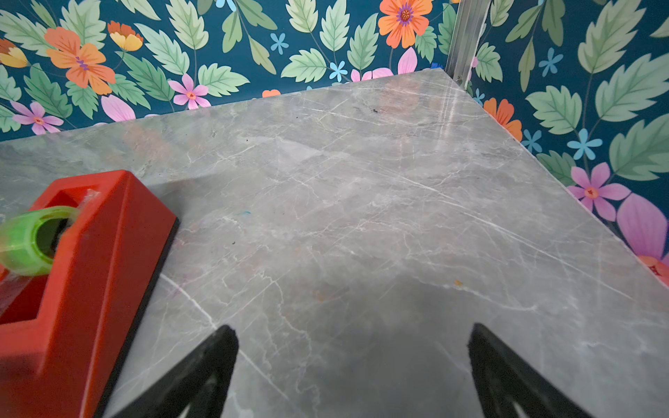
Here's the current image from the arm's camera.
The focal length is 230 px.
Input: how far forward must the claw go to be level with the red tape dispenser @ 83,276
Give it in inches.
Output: About 1.8 in, forward only.
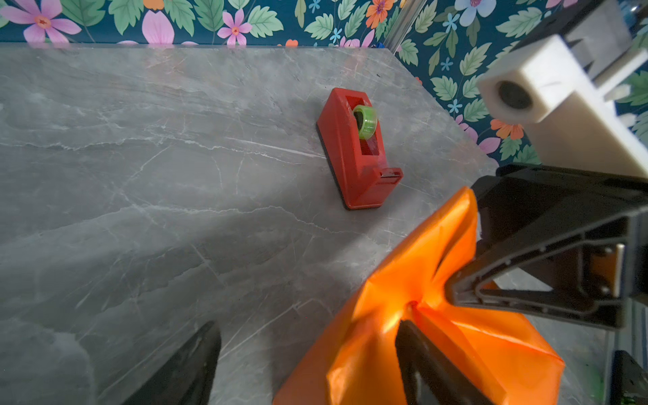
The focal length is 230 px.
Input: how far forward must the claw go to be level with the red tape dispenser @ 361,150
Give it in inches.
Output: About 9.4 in, forward only.
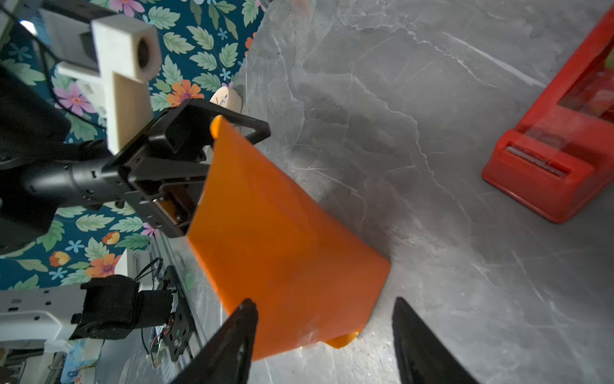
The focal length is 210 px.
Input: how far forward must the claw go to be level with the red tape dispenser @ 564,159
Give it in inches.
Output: About 2.0 in, forward only.
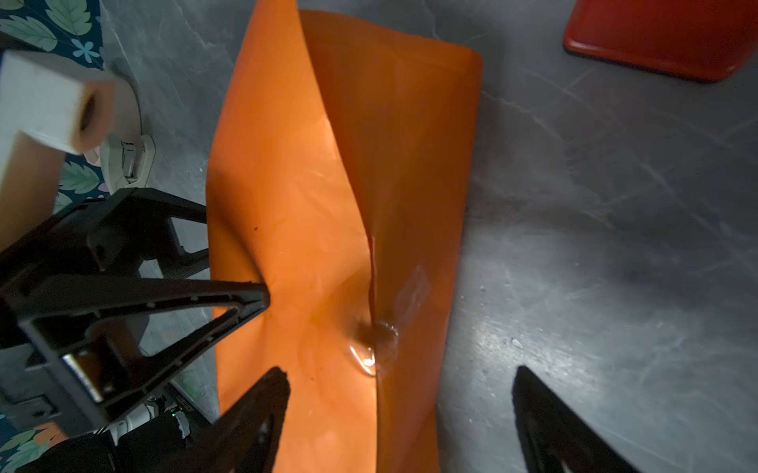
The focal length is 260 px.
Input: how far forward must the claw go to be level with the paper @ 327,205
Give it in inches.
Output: About 1.2 in, forward only.
